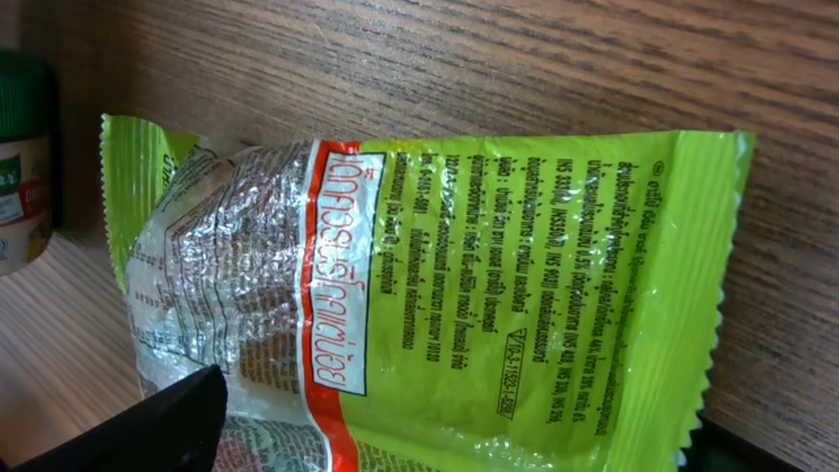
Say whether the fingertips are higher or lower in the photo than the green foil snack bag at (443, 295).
lower

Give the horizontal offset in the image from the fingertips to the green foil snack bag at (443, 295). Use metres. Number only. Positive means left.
-0.005

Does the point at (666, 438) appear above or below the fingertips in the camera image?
below

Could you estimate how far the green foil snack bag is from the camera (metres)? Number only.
0.075

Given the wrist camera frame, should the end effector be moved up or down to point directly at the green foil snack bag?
up

